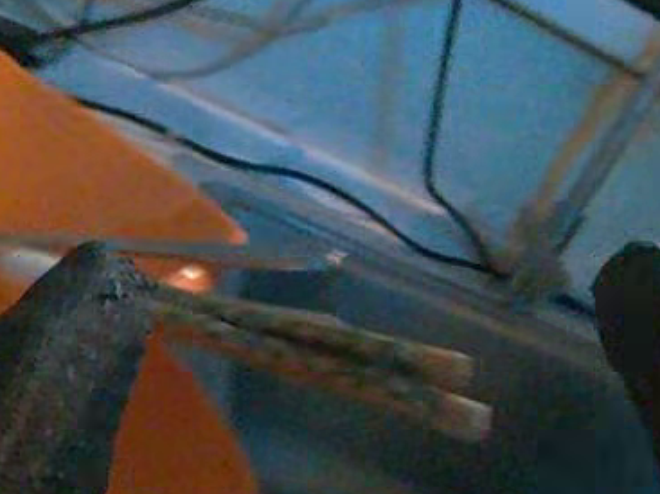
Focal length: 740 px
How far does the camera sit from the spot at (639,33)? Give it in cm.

53.3

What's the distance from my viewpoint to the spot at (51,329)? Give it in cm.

7.3

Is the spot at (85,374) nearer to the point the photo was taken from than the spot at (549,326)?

Yes.

